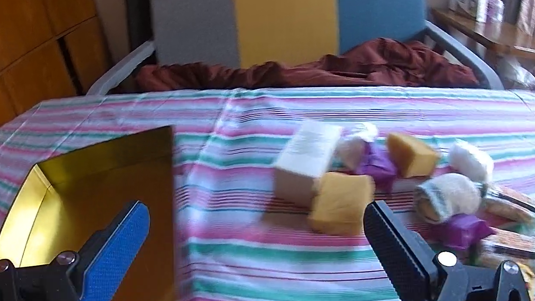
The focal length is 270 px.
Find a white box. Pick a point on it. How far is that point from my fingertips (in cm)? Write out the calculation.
Where the fingertips would meet: at (257, 197), depth ≈ 12.9 cm
White box: at (305, 156), depth ≈ 28.3 cm
Ahead = object depth − fingertip depth = 28.3 − 12.9 = 15.4 cm
Right of the fingertips ≈ 5.3 cm
Down from the fingertips ≈ -0.1 cm
Straight-line distance = √(ahead² + right² + down²) = √(15.4² + 5.3² + (-0.1)²) = 16.3 cm
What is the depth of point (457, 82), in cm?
55.1
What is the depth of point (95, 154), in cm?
35.9
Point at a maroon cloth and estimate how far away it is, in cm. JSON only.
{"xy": [383, 62], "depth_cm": 59.9}
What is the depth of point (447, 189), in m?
0.226
